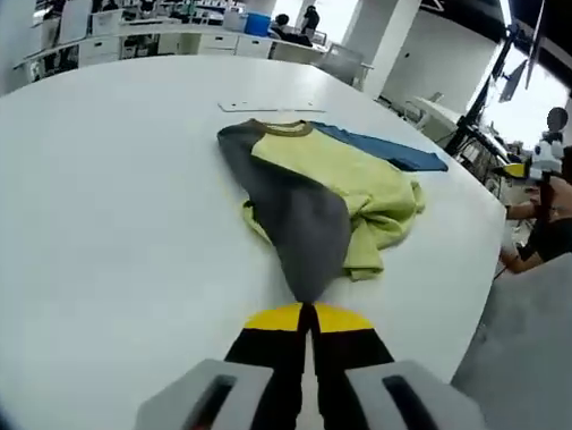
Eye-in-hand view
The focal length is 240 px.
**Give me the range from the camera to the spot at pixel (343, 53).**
Around 2.44 metres.

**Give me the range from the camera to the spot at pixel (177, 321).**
Around 0.17 metres.

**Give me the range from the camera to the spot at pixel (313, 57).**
Around 2.54 metres.

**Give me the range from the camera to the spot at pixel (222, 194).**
Around 0.28 metres.

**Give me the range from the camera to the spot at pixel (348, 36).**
Around 3.68 metres.

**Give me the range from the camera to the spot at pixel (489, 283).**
Around 0.29 metres.

